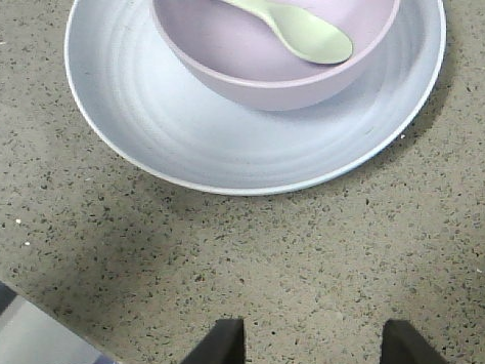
Am I to the right of the bowl at (226, 46), meaning I should slide left? (yes/no)
yes
What is the distance that the fingertips are from the mint-green spoon at (317, 41)? Tell me briefly.
Estimated at 0.246 m.
How far should I advance the hand so its fingertips are level with the bowl at (226, 46)? Tell me briefly.
It's 0.237 m.
What vertical offset, in the gripper frame, lies between the bowl at (226, 46) and the gripper's approach axis? Tell me briefly.
Estimate: 0.065 m up.
